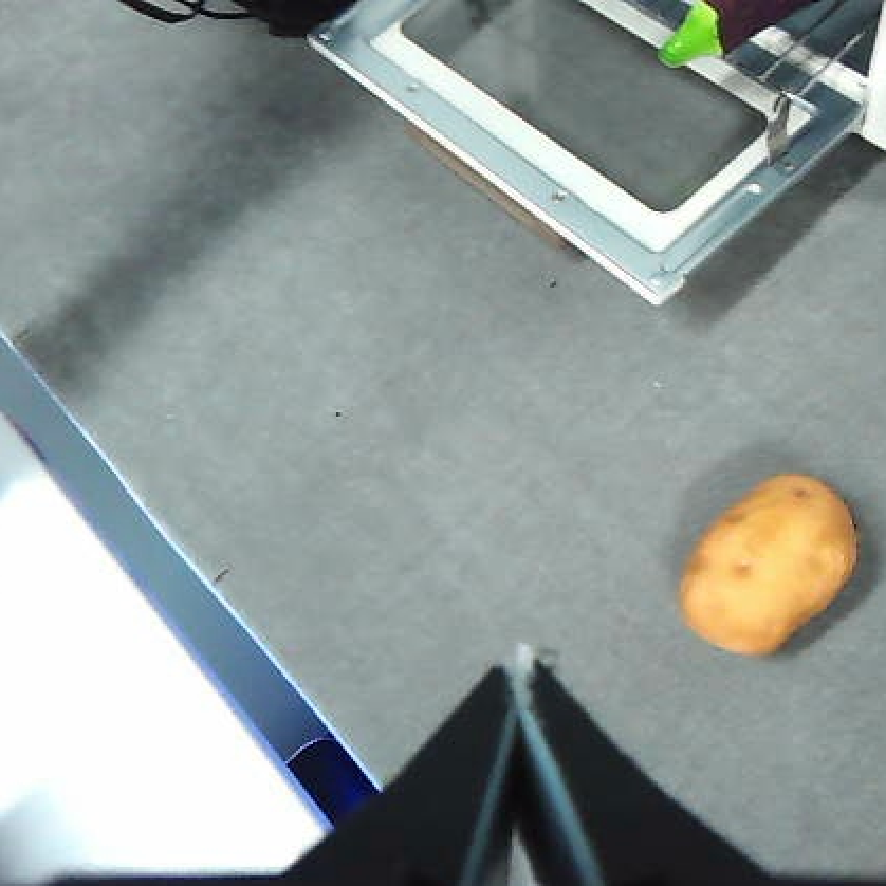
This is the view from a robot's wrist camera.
depth of the orange-brown potato (cm) = 42
the orange-brown potato aperture needed (cm) = 6
max dimension of the orange-brown potato (cm) = 9
